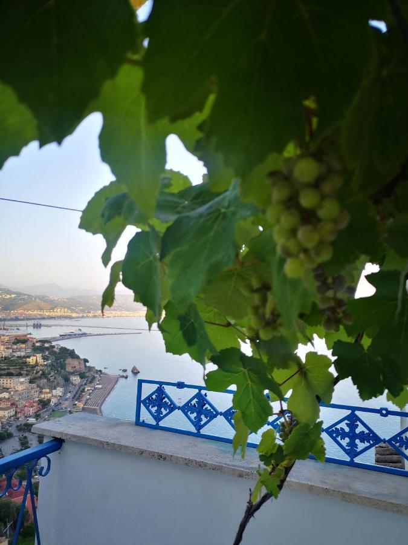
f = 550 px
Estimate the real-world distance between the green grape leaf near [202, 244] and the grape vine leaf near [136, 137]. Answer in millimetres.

163

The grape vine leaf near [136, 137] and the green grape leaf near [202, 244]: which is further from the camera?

green grape leaf

